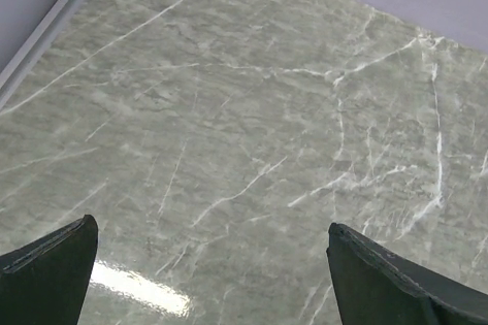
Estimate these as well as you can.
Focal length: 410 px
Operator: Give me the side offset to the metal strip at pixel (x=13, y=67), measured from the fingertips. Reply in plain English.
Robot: Just about 23.6 cm to the left.
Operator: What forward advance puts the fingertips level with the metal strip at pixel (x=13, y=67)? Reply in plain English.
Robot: That'd be 29.8 cm.
